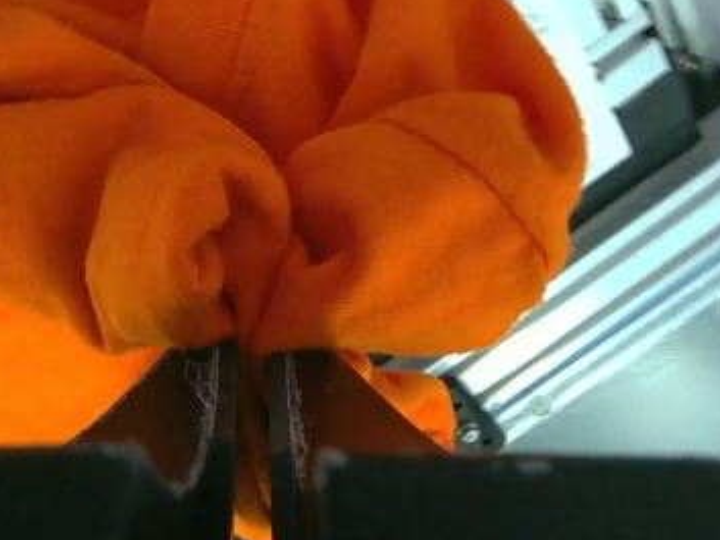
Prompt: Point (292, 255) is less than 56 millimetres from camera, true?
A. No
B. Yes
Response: A

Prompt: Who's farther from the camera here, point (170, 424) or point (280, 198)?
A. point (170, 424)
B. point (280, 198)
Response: B

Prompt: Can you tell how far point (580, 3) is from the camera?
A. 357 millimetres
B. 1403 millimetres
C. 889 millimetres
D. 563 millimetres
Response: A

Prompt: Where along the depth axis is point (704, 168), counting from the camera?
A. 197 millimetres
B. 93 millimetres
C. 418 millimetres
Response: C

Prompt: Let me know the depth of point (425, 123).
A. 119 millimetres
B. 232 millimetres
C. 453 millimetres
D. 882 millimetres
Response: A

